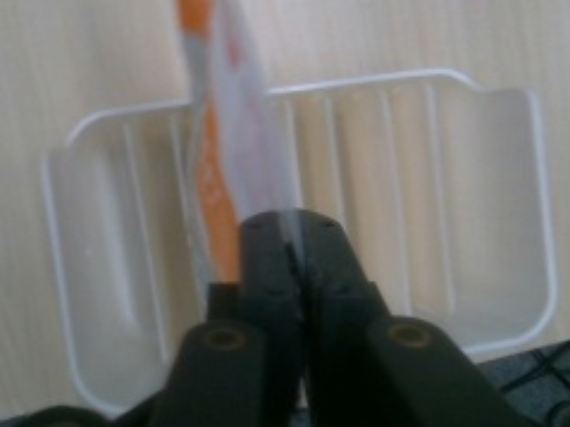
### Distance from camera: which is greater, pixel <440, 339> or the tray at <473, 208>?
the tray at <473, 208>

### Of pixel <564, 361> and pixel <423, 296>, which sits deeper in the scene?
pixel <564, 361>

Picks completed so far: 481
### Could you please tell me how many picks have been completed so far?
481 picks.

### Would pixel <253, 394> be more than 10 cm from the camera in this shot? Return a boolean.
false

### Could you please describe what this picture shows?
A dark gripper is holding an orange and white packet above a translucent plastic tray with ridges, which rests on a pale wood-look surface.

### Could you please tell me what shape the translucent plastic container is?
It is roughly rectangular with rounded corners.

